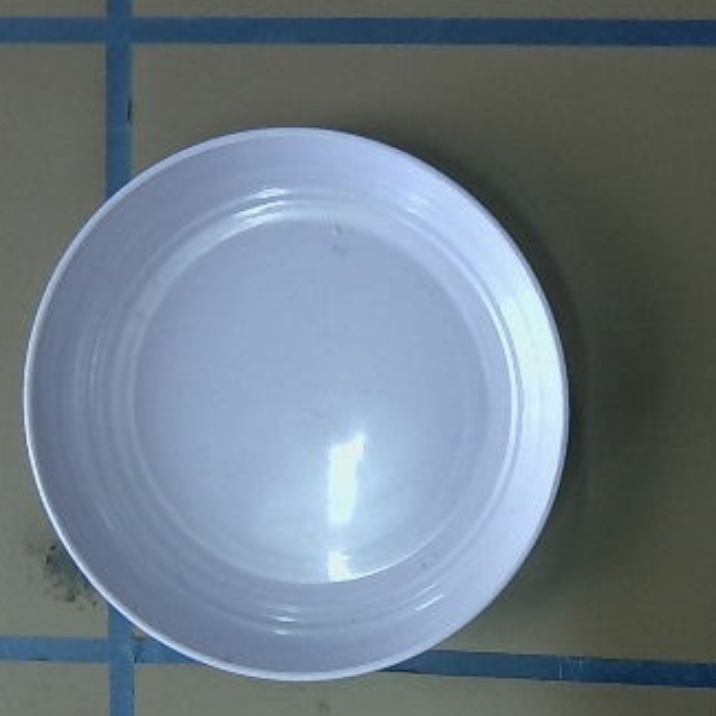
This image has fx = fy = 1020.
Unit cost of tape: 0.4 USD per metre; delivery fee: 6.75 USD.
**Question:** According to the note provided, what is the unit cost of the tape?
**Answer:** 0.4 USD per metre

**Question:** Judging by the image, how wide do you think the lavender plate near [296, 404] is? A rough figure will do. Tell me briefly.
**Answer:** The lavender plate near [296, 404]: about 200mm.

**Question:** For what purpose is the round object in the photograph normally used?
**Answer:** Holding or serving food

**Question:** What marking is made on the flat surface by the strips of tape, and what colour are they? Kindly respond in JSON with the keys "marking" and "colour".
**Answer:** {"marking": "straight crossing lines", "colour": "blue"}

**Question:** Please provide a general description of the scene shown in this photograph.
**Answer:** A single round, glossy dish of a pale lavender-white colour rests on a dull brownish surface, viewed from above. Strips of blue tape cross the surface, and bright light reflects from the inside of the dish, which appears to be empty.

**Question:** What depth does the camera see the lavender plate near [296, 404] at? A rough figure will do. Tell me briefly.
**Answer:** That's 392mm.

